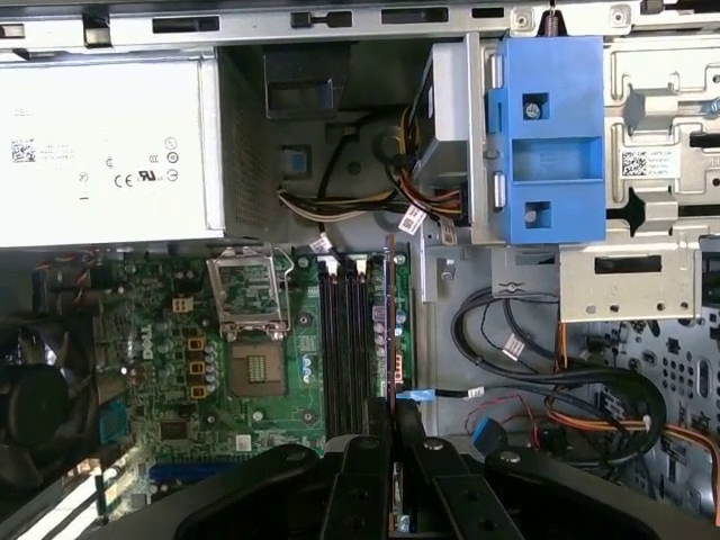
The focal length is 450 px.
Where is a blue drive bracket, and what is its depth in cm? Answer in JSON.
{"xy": [546, 111], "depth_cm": 17.8}
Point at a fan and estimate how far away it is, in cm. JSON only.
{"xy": [48, 394], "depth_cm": 24.9}
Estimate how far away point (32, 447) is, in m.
0.236
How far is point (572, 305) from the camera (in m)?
0.189
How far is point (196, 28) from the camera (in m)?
0.177
